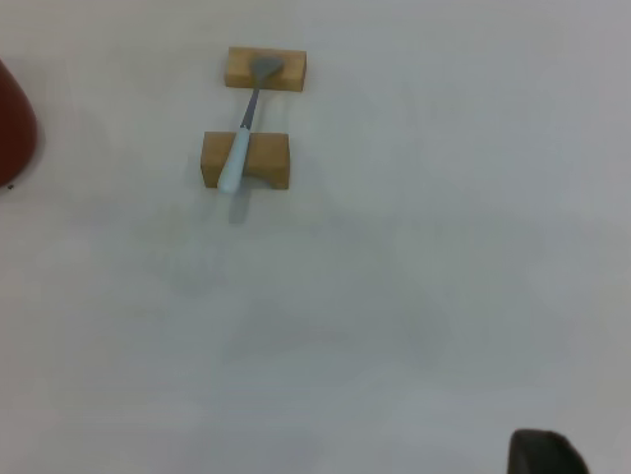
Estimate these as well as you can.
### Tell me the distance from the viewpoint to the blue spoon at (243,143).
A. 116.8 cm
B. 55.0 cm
B

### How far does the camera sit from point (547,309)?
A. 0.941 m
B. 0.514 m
B

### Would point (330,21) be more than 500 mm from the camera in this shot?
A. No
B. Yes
B

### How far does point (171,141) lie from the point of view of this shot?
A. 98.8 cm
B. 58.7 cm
B

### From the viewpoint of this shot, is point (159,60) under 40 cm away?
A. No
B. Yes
A

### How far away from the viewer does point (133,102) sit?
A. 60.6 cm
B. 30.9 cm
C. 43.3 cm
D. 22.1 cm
A

